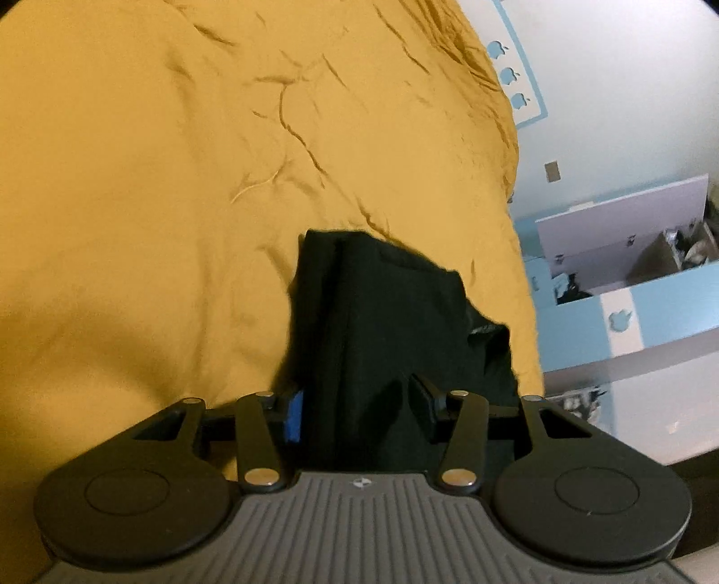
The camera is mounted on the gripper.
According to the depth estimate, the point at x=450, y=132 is 63cm from the camera.
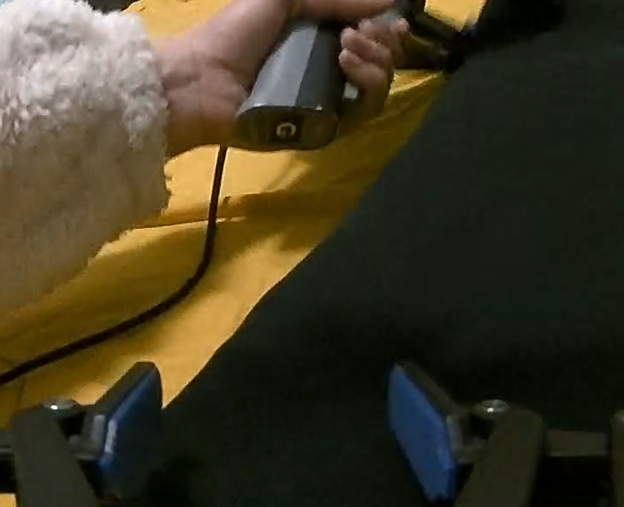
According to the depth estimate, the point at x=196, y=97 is 26cm from the camera.
